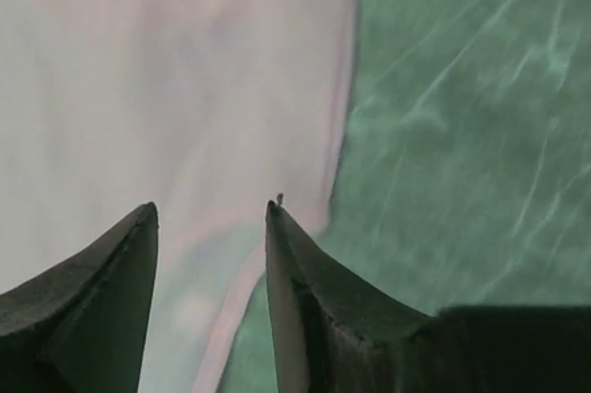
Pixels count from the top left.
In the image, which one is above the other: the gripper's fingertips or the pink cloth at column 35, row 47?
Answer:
The pink cloth at column 35, row 47
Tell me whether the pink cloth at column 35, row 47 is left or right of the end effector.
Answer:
Left
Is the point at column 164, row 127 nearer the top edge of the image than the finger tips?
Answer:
Yes
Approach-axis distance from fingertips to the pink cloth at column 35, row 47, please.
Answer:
~137 mm
